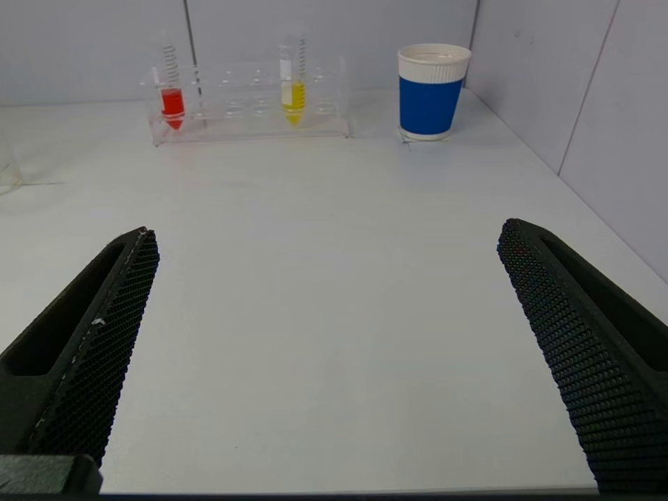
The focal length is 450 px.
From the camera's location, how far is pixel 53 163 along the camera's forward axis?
49.8cm

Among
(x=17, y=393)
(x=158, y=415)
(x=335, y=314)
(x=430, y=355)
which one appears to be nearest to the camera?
(x=17, y=393)

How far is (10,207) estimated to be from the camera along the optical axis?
1.368 feet

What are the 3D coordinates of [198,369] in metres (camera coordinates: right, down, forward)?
(-0.082, 0.072, 0.266)

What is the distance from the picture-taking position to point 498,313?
0.311 m

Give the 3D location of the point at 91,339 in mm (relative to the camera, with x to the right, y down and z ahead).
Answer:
(-46, 17, 81)

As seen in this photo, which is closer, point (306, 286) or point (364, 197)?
point (306, 286)

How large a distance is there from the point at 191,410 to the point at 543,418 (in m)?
0.189

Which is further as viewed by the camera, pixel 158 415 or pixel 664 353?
pixel 158 415

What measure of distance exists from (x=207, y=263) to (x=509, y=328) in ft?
0.725

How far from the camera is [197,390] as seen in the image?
25.4cm

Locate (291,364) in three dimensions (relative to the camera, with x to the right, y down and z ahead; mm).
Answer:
(-26, 69, 272)

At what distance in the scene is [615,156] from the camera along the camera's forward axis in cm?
39.1

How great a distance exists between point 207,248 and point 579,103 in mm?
361

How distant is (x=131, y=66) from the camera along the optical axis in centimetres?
64.4

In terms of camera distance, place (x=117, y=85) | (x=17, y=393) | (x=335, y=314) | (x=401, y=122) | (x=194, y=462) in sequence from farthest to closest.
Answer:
(x=117, y=85) → (x=401, y=122) → (x=335, y=314) → (x=194, y=462) → (x=17, y=393)

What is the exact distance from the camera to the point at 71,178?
46.6cm

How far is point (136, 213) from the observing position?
0.409 metres

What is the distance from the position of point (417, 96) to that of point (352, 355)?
0.334 metres

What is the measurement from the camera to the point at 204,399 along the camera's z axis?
25.0 centimetres

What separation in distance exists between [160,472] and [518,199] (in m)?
0.370

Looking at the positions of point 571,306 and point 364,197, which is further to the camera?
point 364,197

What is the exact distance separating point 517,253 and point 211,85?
0.650m
